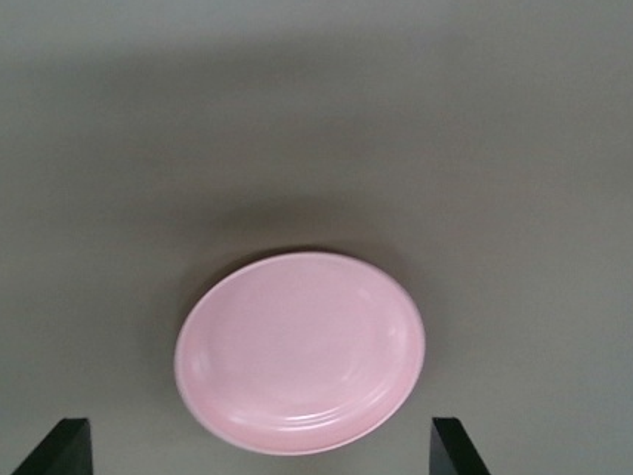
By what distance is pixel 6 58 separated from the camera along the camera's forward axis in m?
0.35

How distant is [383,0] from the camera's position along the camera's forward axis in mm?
369

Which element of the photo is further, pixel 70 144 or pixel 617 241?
pixel 617 241

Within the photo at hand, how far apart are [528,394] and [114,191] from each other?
0.41 metres

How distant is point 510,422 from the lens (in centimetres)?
55.7

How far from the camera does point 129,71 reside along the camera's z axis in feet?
1.20

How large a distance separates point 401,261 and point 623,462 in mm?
358

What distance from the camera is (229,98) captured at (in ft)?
1.26

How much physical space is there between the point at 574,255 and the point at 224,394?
12.34 inches

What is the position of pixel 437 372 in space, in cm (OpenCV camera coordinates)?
(10.6, 11.9, 51.6)

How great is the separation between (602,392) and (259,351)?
1.094 feet

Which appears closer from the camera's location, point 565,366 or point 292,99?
point 292,99

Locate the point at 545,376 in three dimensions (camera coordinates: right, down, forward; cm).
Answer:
(21.0, 12.7, 53.6)

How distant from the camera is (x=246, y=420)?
49.3 cm

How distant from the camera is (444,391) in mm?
527

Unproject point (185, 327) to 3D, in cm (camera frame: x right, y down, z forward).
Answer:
(-9.9, 6.8, 43.2)

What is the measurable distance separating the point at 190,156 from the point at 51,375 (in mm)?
220

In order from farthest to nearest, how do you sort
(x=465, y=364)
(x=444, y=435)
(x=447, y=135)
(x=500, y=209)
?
1. (x=465, y=364)
2. (x=500, y=209)
3. (x=447, y=135)
4. (x=444, y=435)

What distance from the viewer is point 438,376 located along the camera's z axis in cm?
51.9

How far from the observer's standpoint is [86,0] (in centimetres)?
34.3

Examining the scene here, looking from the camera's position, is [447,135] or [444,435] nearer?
[444,435]

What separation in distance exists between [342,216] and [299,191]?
3.9 cm

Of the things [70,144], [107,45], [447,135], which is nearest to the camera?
[107,45]
